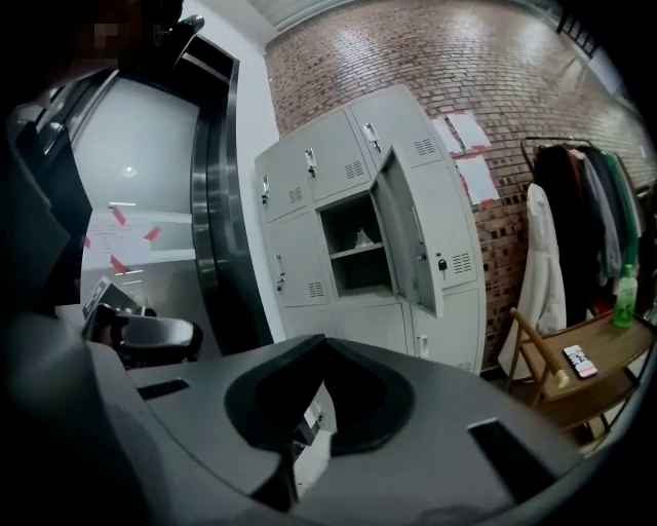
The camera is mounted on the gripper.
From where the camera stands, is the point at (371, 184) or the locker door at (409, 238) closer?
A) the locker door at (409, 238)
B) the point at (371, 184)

A

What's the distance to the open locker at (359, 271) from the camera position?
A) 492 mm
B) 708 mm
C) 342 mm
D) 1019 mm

D

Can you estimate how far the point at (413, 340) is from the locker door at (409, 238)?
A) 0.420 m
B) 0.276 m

A

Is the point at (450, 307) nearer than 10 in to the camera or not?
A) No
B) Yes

A

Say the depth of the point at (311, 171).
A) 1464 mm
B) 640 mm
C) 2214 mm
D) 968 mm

B

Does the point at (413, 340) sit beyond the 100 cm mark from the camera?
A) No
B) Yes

A

